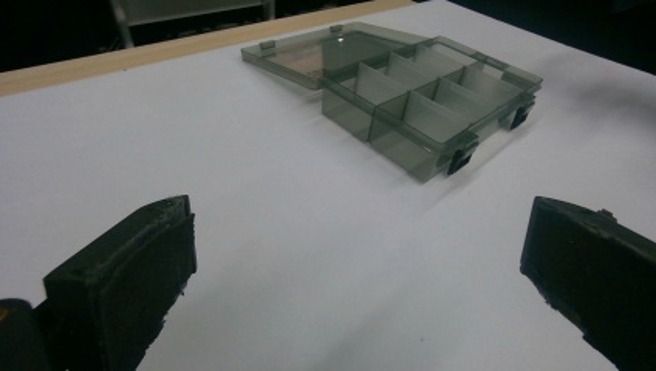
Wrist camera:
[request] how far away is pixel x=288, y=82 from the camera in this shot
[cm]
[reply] Approximately 36.7 centimeters.
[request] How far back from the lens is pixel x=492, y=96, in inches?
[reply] Approximately 13.4 inches.
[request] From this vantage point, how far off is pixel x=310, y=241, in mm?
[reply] Approximately 228 millimeters.
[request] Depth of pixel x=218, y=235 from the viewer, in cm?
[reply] Approximately 22.5 centimeters.
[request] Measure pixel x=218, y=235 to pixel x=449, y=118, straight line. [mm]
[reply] Approximately 204 millimeters.
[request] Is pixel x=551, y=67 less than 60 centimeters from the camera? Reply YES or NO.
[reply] YES.
